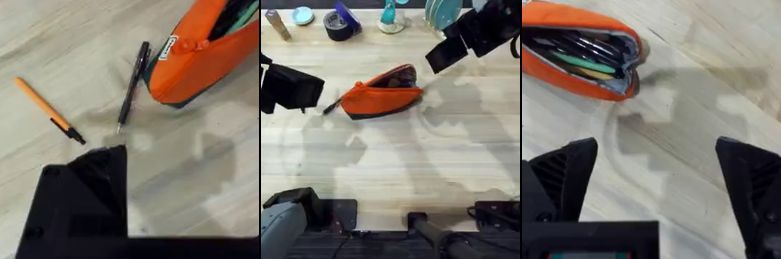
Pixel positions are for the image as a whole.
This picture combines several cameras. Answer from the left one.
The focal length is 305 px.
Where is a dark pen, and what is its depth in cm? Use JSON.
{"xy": [133, 85], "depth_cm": 45.7}
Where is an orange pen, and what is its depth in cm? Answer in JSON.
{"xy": [48, 110], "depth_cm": 46.2}
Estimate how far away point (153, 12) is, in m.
0.462
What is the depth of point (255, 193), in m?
0.455
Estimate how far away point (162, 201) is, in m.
0.459
